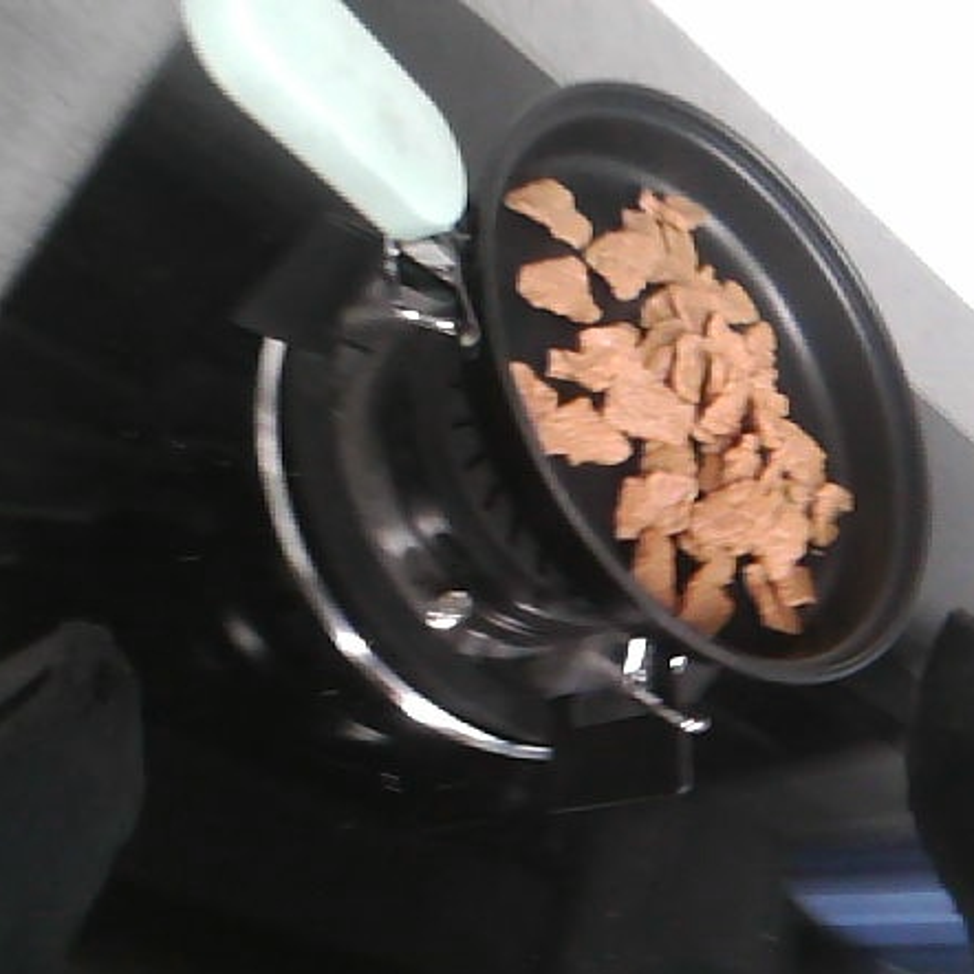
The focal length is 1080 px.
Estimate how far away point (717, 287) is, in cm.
31.9
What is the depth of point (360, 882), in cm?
25.7
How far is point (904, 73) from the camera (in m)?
0.50
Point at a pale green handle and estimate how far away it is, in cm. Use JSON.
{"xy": [300, 65], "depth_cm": 17.8}
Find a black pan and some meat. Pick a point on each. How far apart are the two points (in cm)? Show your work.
Black pan: at (613, 142), depth ≈ 29.8 cm
Meat: at (540, 199), depth ≈ 28.2 cm
Offset across the image ≈ 2.8 cm
Depth offset = 29.8 - 28.2 = 1.6 cm
Total distance = √(offset across the image² + depth offset²) = √(2.8² + 1.6²) = 3.2 cm
